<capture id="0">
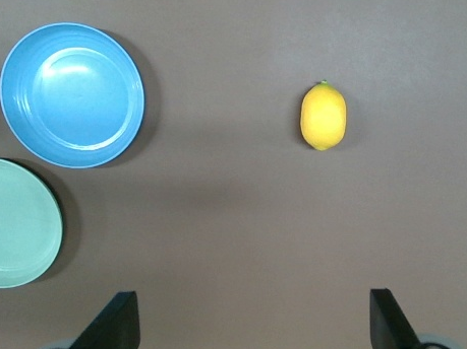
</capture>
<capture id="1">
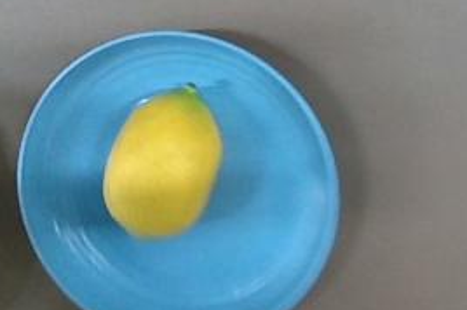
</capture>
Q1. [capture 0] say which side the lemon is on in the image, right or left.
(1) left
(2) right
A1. (2)

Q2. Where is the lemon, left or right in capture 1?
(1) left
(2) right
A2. (1)

